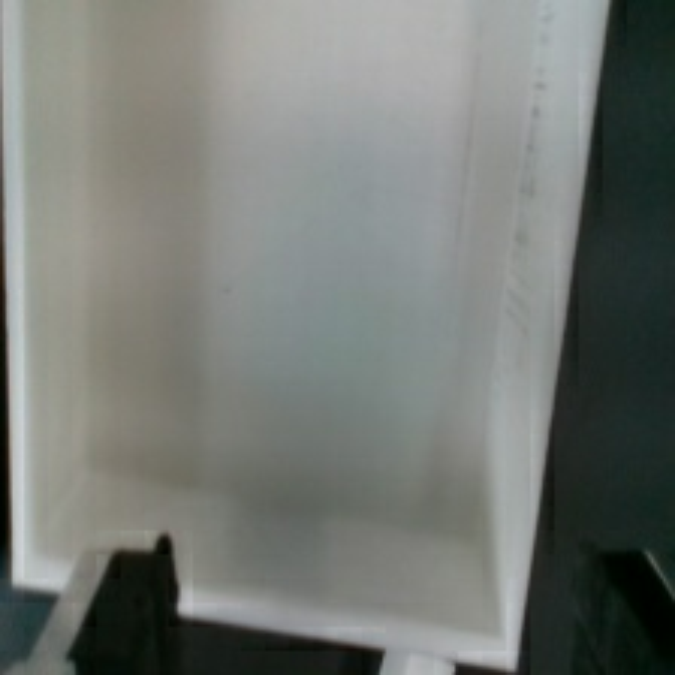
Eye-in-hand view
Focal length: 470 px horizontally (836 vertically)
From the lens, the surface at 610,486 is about 23.8 centimetres away.
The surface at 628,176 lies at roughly 21.8 centimetres from the camera.
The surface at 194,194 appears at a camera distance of 20.9 centimetres.
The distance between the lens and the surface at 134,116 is 20.4 centimetres.
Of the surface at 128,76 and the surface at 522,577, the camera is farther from the surface at 522,577.
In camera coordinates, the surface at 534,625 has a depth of 24.6 centimetres.
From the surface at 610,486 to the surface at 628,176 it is 8.6 centimetres.
